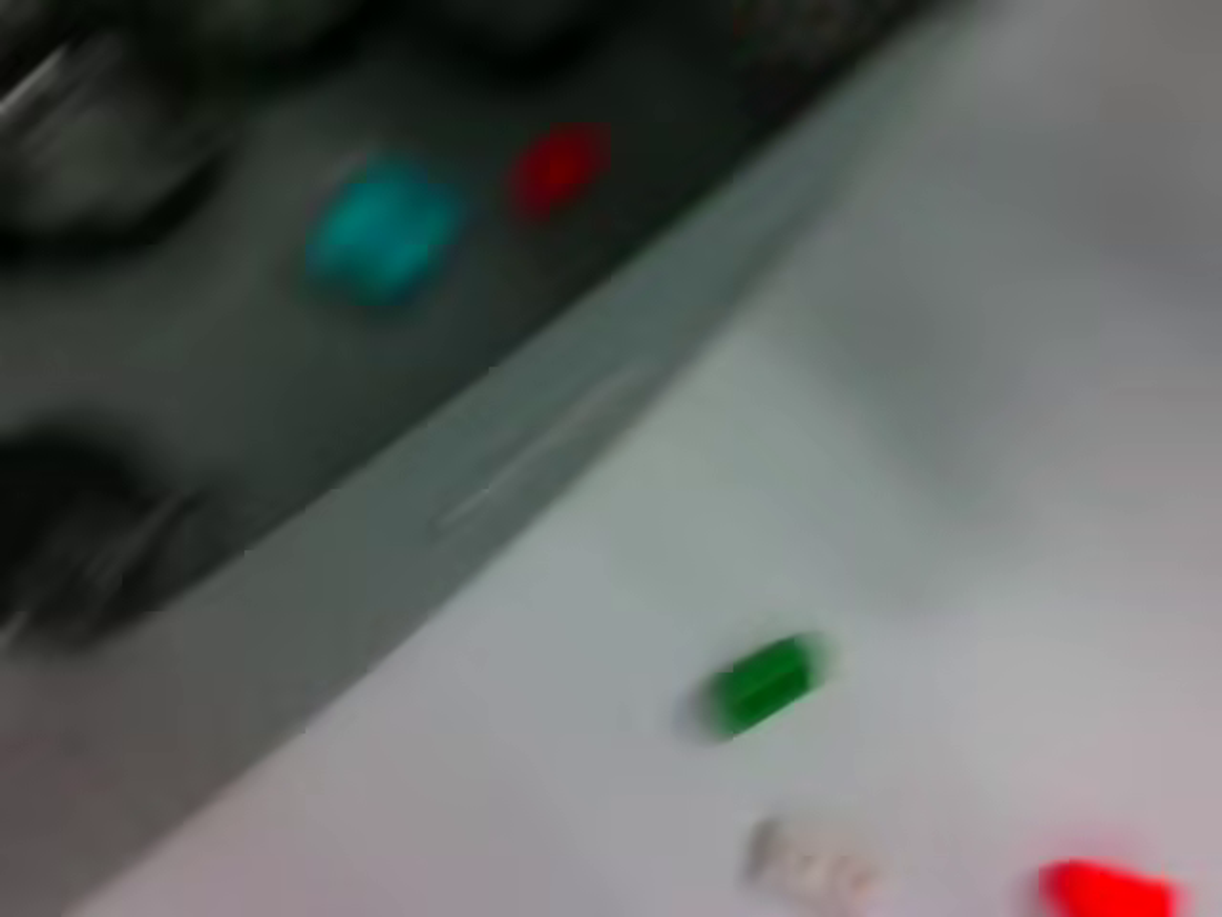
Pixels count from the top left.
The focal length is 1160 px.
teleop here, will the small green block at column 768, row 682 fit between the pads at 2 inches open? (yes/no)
yes
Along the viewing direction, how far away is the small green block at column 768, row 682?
13 inches
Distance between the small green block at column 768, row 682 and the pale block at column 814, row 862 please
2 inches
